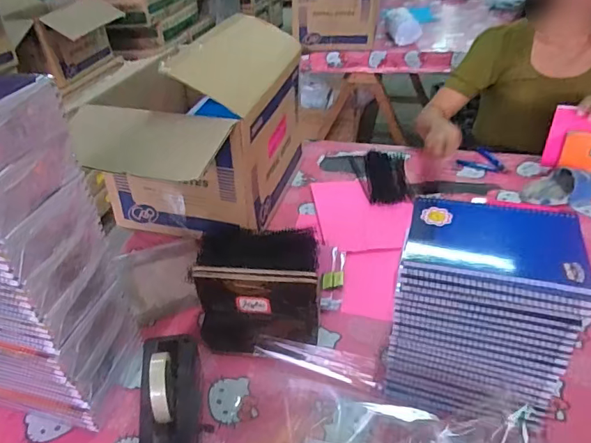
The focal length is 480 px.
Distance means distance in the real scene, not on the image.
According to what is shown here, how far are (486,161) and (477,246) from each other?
28.60 inches

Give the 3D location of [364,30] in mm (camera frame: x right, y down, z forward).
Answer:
(295, -843, 2202)

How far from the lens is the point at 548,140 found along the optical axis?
3.989 feet

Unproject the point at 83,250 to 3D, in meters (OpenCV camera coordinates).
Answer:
(-0.277, 0.038, 0.601)

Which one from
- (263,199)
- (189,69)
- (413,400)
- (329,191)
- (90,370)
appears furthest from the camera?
(329,191)

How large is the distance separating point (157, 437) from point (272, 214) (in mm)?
622

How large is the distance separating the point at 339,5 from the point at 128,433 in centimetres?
195.5

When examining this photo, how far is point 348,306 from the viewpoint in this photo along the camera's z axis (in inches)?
34.39

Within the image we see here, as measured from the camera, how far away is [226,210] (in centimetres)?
96.0

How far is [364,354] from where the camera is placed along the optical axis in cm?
79.5

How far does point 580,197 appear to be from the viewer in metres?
1.12

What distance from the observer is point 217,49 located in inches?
38.00

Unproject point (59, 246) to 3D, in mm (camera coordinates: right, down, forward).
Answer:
(-286, 30, 555)

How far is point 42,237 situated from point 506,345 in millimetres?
572

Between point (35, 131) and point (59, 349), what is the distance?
272mm

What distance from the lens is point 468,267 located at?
592mm

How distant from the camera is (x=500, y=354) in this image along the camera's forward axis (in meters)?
0.64

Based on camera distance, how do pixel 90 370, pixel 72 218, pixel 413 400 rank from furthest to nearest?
pixel 413 400
pixel 90 370
pixel 72 218

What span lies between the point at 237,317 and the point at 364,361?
8.73 inches

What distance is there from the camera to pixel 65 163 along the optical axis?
553mm

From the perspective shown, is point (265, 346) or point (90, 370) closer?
point (90, 370)

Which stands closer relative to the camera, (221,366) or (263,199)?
(221,366)
